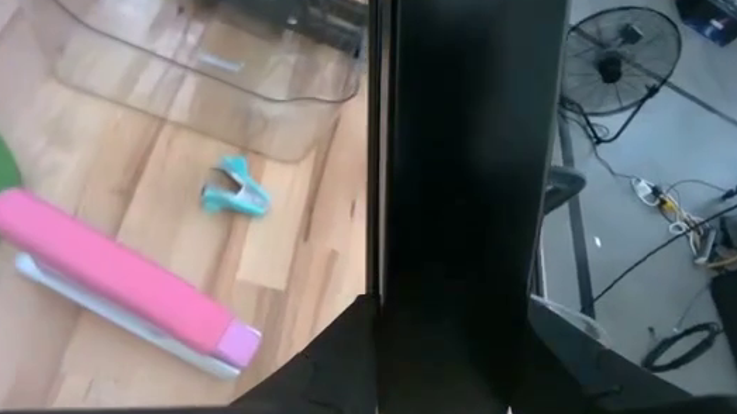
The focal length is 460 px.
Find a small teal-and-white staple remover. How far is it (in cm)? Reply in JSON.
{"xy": [247, 202], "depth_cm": 39.1}
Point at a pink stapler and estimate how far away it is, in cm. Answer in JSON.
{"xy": [71, 259], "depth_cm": 26.2}
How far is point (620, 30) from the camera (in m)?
1.934
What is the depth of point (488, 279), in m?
0.083
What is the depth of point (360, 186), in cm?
46.8
